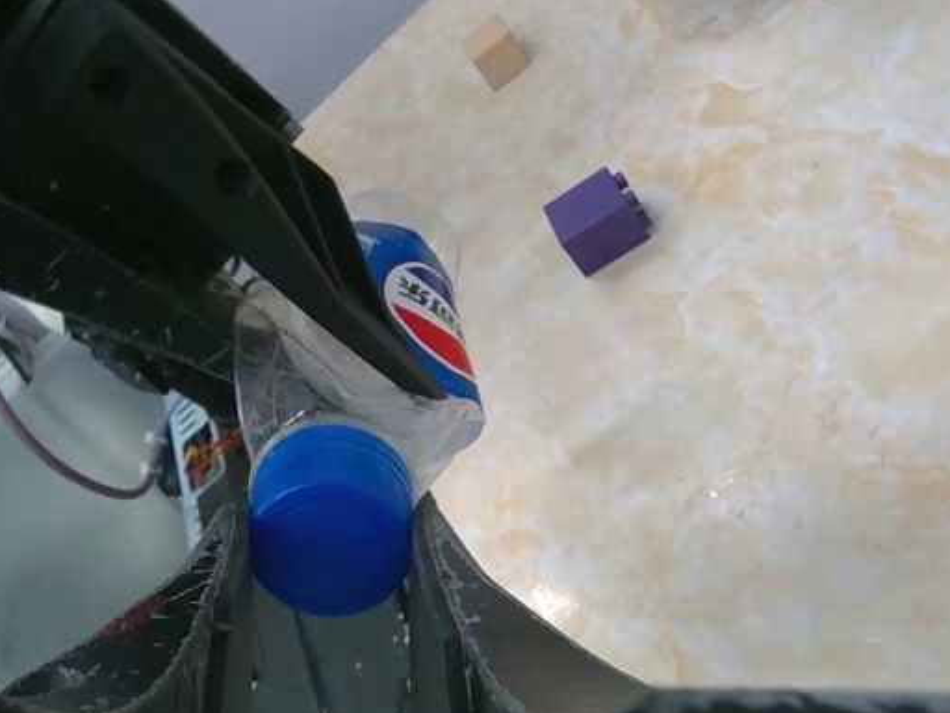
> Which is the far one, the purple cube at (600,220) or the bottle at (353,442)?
The purple cube.
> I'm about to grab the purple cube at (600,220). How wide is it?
4.2 cm.
